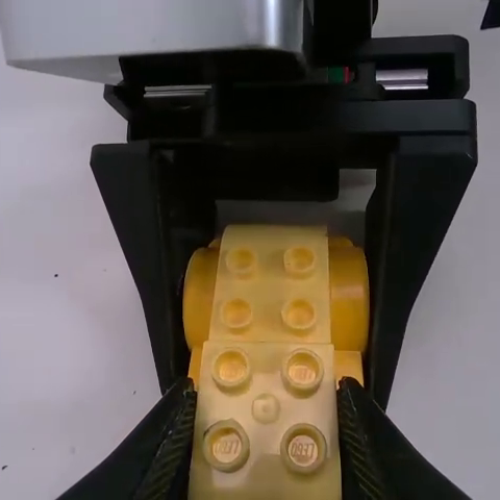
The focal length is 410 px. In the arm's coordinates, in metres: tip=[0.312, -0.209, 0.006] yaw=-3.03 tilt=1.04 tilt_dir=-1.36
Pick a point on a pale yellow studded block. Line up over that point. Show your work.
Pale yellow studded block: at (267, 409)
Spot straight below the gripper: (262, 401)
Offset right in the image ≈ 0.003 m
Offset up in the image ≈ -0.003 m
Image right, in the arm's axes = (cos(yaw), sin(yaw)) = (cos(-3.03), sin(-3.03)) = (-0.994, -0.111)
Image up, in the arm's axes = (-sin(yaw), cos(yaw)) = (0.111, -0.994)
Move = offset right × image right + offset up × image up = 0.003 × (-0.994, -0.111) + (-0.003) × (0.111, -0.994) = (-0.003, 0.003) m
Goal = tip + move = (0.312, -0.209) + (-0.003, 0.003) = (0.309, -0.206) m
Length of the move = √((-0.003)² + 0.003²) = 0.004 m
Lined up before the move (within 0.02 m)? 0.004 < 0.02, so yes
